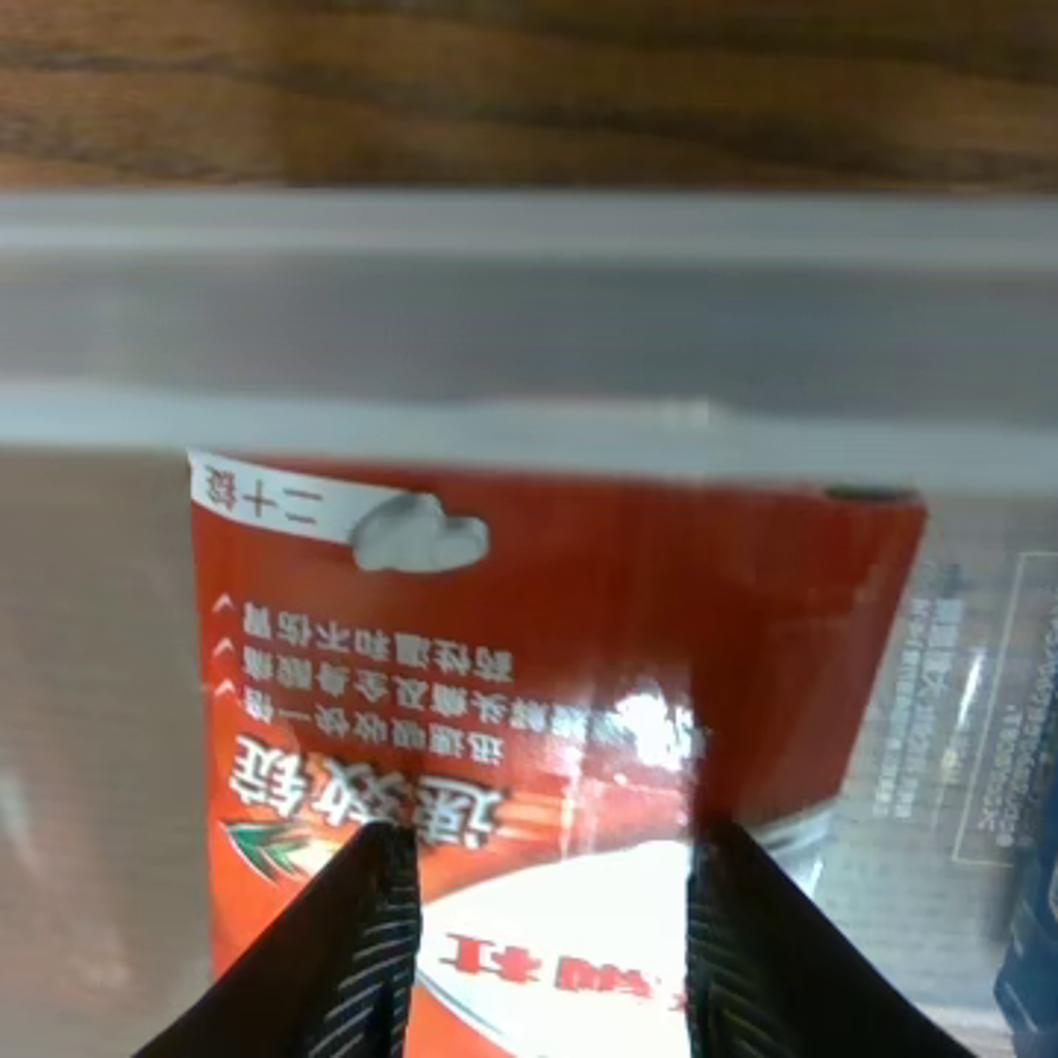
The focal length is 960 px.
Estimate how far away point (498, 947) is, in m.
0.105
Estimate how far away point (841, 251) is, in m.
0.115
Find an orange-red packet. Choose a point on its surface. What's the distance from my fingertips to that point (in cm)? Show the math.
Where the fingertips would meet: pixel (517, 869), depth: about 9.5 cm
Orange-red packet: pixel (536, 662), depth: about 9.1 cm
Forward = object depth - fingertip depth = 9.1 - 9.5 = -0.4 cm
Right of the fingertips: about 0.2 cm
Down from the fingertips: about -2.1 cm
Total distance = sqrt(forward^2 + right^2 + down^2) = sqrt((-0.4)^2 + 0.2^2 + (-2.1)^2) = 2.1 cm
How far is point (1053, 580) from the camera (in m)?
0.121
